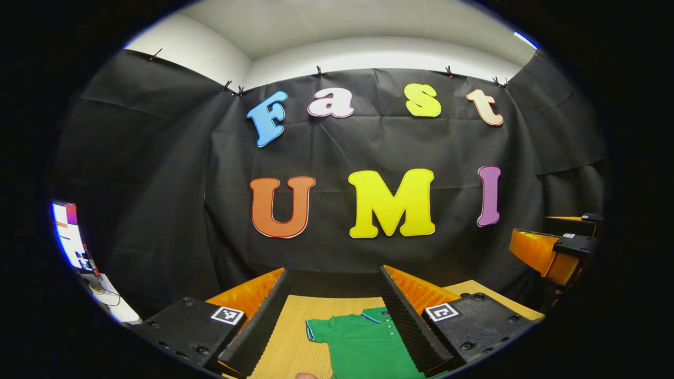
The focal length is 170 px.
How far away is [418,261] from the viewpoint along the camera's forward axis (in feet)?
1.822

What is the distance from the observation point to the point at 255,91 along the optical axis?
2.443 ft

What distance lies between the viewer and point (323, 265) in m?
0.601

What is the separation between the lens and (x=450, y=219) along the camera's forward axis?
554 millimetres

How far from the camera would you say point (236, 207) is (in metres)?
0.669

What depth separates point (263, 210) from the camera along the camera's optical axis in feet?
2.237

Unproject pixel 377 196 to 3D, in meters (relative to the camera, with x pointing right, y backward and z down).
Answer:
(0.157, -0.630, 0.018)

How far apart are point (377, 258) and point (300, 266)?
305 millimetres

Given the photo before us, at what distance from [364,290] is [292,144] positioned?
792mm

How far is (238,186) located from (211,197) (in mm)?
151

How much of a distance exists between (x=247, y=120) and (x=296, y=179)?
487mm

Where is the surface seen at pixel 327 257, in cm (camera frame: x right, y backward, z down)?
(-3.2, -60.7, 28.6)

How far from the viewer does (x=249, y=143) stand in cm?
73.6

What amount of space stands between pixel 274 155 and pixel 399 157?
556mm

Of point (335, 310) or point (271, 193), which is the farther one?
point (271, 193)

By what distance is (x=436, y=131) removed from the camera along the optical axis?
2.083 ft

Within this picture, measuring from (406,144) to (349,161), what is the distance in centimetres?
26.6

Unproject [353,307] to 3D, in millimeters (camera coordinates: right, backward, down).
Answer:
(68, -512, 516)

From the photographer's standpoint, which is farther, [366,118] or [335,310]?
[366,118]

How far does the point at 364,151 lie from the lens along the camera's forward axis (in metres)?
0.678
